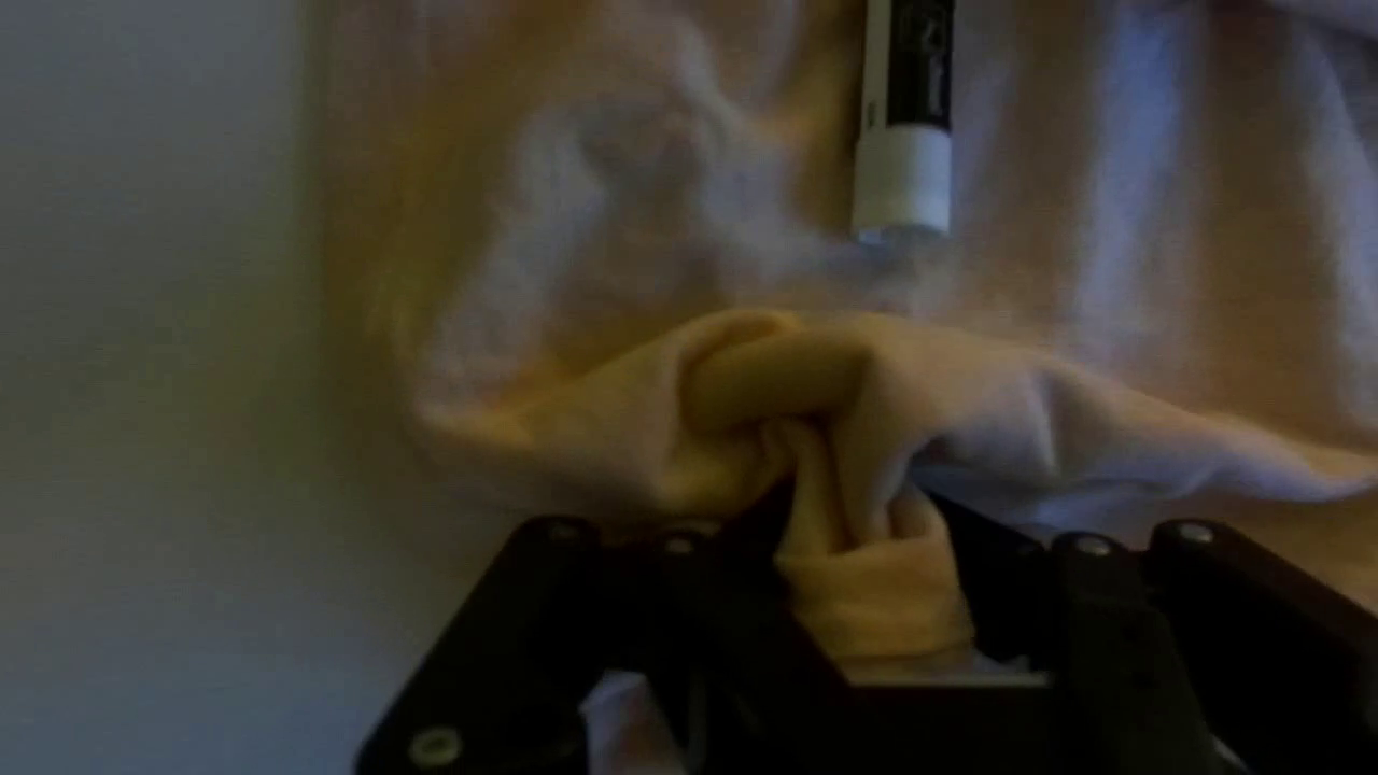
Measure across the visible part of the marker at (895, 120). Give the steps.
Real size ≈ 1.7 cm
Edge pixels: (860, 119), (949, 123)
Apparent size = √((949 - 860)² + (123 - 119)²) = 89 px
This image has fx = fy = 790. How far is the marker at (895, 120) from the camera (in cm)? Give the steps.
Distance = focal length · real size / apparent size = 790 · 1.7 / 89 = 15.1 cm
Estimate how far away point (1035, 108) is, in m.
0.17
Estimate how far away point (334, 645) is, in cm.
15.7
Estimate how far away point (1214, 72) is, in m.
0.17
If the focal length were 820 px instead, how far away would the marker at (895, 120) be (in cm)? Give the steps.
Distance = focal length · real size / apparent size = 820 · 1.7 / 89 = 15.7 cm
